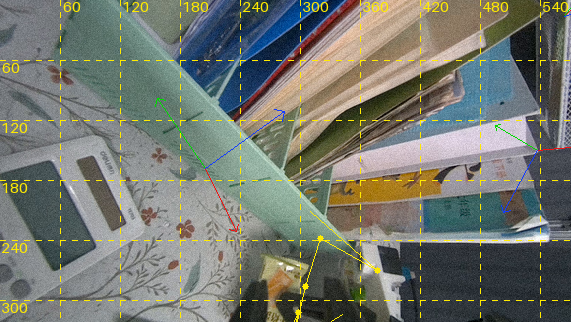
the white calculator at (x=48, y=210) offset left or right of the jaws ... left by 149 millimetres
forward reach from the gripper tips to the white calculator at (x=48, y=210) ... 52 millimetres
